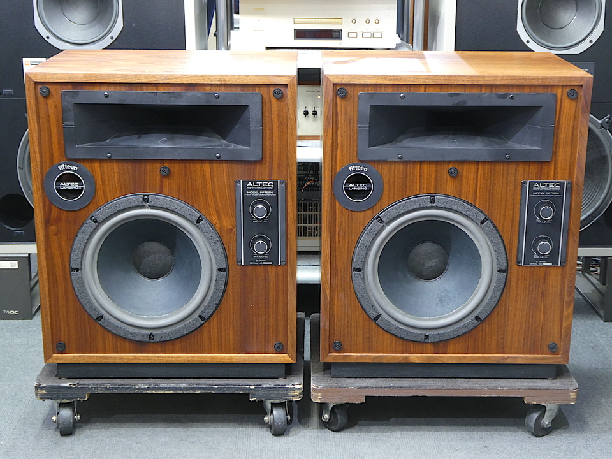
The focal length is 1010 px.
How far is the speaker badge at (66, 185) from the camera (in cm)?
256.4
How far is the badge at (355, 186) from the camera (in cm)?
258.4
